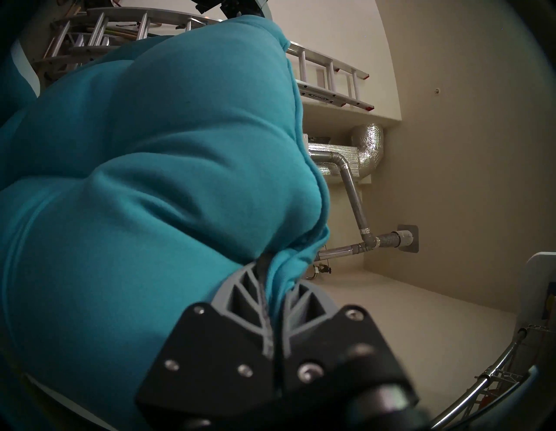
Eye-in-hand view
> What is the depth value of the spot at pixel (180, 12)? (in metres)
1.138 metres
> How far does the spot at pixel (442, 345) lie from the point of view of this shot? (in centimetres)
101.8 centimetres
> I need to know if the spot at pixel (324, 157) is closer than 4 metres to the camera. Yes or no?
Yes
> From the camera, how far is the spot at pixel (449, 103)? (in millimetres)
1612 millimetres
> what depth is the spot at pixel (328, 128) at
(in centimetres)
234.6 centimetres
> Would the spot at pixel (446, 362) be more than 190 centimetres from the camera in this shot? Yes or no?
No
